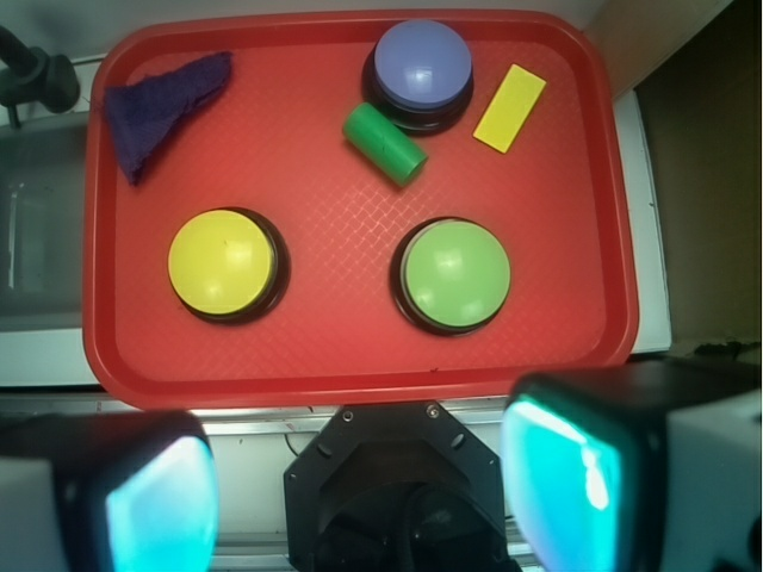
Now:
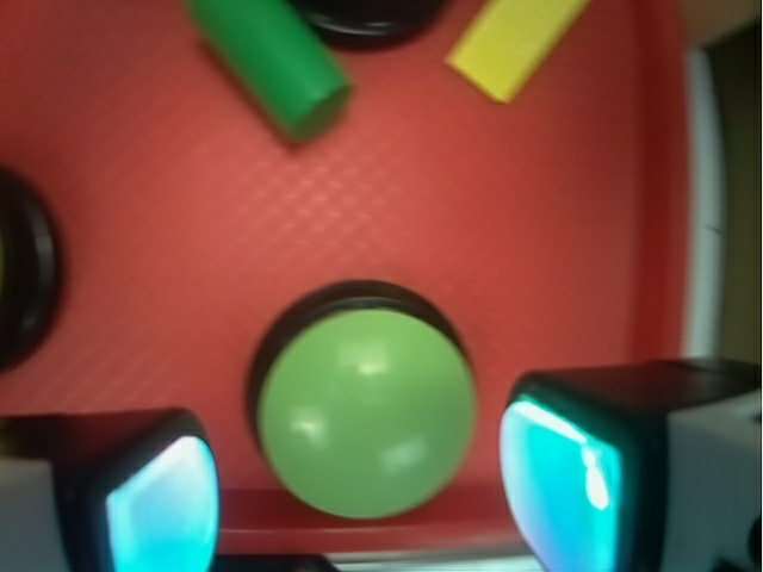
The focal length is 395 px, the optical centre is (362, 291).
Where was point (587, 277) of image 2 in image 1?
[568, 240]
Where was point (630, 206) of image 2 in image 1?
[588, 197]
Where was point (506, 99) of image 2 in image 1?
[505, 150]
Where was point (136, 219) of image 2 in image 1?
[324, 234]
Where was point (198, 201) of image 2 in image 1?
[354, 222]
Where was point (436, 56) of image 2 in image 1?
[466, 133]
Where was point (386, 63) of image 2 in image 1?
[440, 141]
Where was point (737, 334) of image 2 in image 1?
[675, 264]
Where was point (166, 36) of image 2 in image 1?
[328, 141]
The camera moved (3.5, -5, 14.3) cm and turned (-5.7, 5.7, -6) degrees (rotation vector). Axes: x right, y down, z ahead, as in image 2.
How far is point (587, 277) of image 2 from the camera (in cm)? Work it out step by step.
Match in image 1: (568, 240)
Lens distortion: small
Without the rotation = (568, 240) rotated by (5.7, -5.7, 6) degrees = (529, 222)
Disparity in x = 529 − 587 = -58 px
Pixels from centre = 529 − 362 = 167 px
Depth = (focal length × move right − pixels from centre × move ahead) / disparity = (395 × 3.5 − 167 × 14.3) / (-58) = (1382.5 − 2388.1) / (-58) = -1005.6 / (-58) = 17.3 cm
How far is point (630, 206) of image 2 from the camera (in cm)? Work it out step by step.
Match in image 1: (588, 197)
Lens distortion: too large to triangulate
Estimated depth ≈ 17.8 cm
